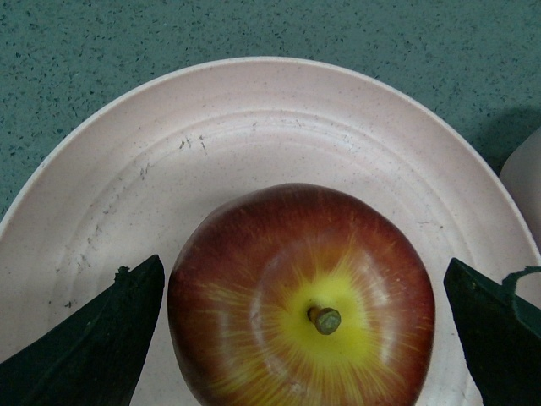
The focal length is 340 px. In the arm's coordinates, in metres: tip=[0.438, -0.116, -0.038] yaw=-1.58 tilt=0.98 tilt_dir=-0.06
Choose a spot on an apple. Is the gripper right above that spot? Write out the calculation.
Apple: pixel (301, 296)
Where the gripper would land: (303, 269)
Offset right in the picture: about -0.004 m
Offset up in the picture: about -0.012 m
Picture right, in the arm's axes = (cos(yaw), sin(yaw)) = (cos(-1.58), sin(-1.58)) = (-0.009, -1.000)
Picture up, in the arm's axes = (-sin(yaw), cos(yaw)) = (1.000, -0.009)
Move = offset right * picture right + offset up * picture up = -0.004 * (-0.009, -1.000) + (-0.012) * (1.000, -0.009) = (-0.012, 0.004) m
New position = tip + move = (0.438, -0.116) + (-0.012, 0.004) = (0.426, -0.112) m
Distance to move = sqrt((-0.012)^2 + 0.004^2) = 0.013 m
Lined up (within 0.02 m)? 0.013 < 0.02, so yes
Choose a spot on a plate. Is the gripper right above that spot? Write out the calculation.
Plate: pixel (211, 133)
Where the gripper would land: (303, 269)
Offset right in the picture: about -0.036 m
Offset up in the picture: about 0.076 m
Picture right, in the arm's axes = (cos(yaw), sin(yaw)) = (cos(-1.58), sin(-1.58)) = (-0.009, -1.000)
Picture up, in the arm's axes = (-sin(yaw), cos(yaw)) = (1.000, -0.009)
Move = offset right * picture right + offset up * picture up = -0.036 * (-0.009, -1.000) + 0.076 * (1.000, -0.009) = (0.076, 0.035) m
New position = tip + move = (0.438, -0.116) + (0.076, 0.035) = (0.514, -0.081) m
Distance to move = sqrt(0.076^2 + 0.035^2) = 0.084 m
Lined up (within 0.02 m)? 0.084 >= 0.02, so no
